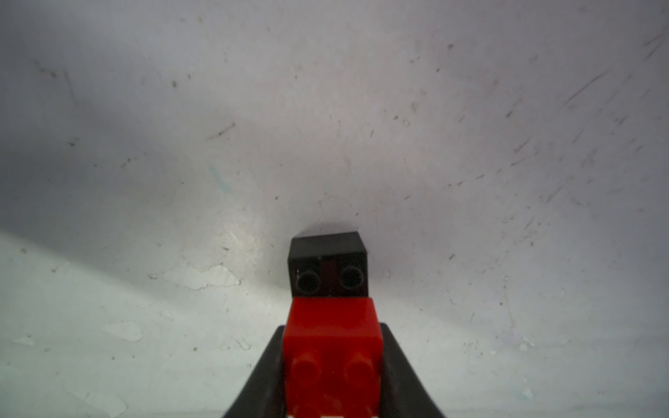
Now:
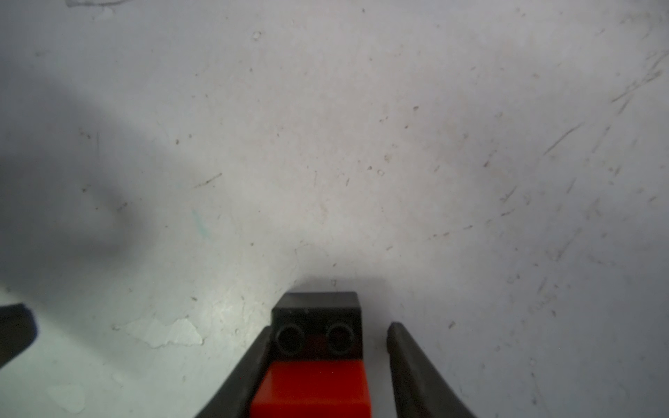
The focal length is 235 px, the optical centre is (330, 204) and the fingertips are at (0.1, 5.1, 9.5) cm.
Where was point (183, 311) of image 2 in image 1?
[216, 259]
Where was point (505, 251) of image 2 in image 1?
[507, 197]
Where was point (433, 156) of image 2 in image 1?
[460, 104]
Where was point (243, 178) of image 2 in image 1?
[259, 129]
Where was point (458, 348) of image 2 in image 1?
[454, 272]
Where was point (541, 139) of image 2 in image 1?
[566, 87]
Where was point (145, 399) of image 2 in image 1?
[196, 327]
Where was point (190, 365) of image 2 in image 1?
[231, 300]
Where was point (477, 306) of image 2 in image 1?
[475, 241]
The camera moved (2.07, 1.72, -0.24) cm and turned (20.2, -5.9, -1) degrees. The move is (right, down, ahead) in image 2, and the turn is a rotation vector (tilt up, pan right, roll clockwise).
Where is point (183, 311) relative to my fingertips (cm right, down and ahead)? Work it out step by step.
In image 1: (216, 259)
Lens distortion: small
Without the rotation = (216, 259) rotated by (-20.2, 5.9, 1) degrees = (228, 351)
Disparity in x = 228 - 183 = 45 px
Pixels from centre = 228 - 330 = -102 px
Depth = (focal length * move right - pixels from centre * move ahead) / disparity = (235 * 2.07 - (-102) * (-0.24)) / 45 = (486.45 - 24.48) / 45 = 461.97 / 45 = 10.3 cm
Right of the camera ≈ -6.4 cm
Down from the camera ≈ 4.4 cm
From the fingertips = (right, down, depth) - fingertips = (-6.4, 4.4, 10.3) - (0.1, 5.1, 9.5) = (-6.5, -0.7, 0.8) cm
Would the fingertips close on that exact spot? no
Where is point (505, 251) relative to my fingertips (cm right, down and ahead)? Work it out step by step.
In image 1: (507, 197)
Lens distortion: small
Without the rotation = (507, 197) rotated by (-20.2, 5.9, 1) degrees = (560, 290)
Disparity in x = 560 - 505 = 55 px
Pixels from centre = 560 - 330 = 230 px
Depth = (focal length * move right - pixels from centre * move ahead) / disparity = (235 * 2.07 - 230 * (-0.24)) / 55 = (486.45 - (-55.2)) / 55 = 541.65 / 55 = 9.8 cm
Right of the camera ≈ 7.4 cm
Down from the camera ≈ 1.8 cm
From the fingertips = (right, down, depth) - fingertips = (7.4, 1.8, 9.8) - (0.1, 5.1, 9.5) = (7.3, -3.3, 0.3) cm
Would the fingertips close on that exact spot? no
